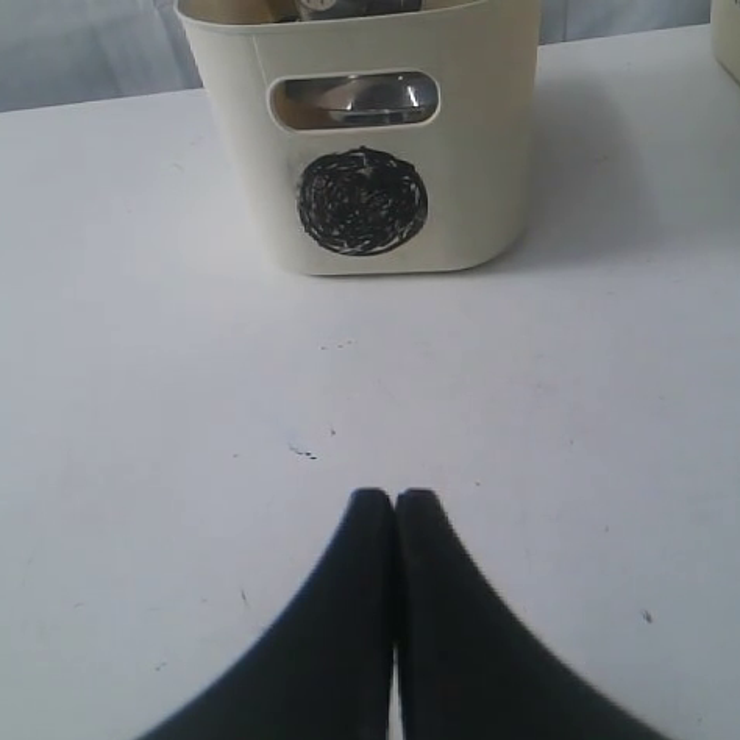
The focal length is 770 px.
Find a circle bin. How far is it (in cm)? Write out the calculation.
Location: (377, 131)
Edges: (225, 137), (530, 137)
Span in the image = 530 - 225 = 305 px
Actual span ~ 15.3 cm
Depth = focal length * actual span / span in the image = 770 * 15.3 / 305 = 38.6 cm
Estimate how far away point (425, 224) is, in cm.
39.8
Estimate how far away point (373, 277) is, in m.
0.43
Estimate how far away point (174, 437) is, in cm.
35.0
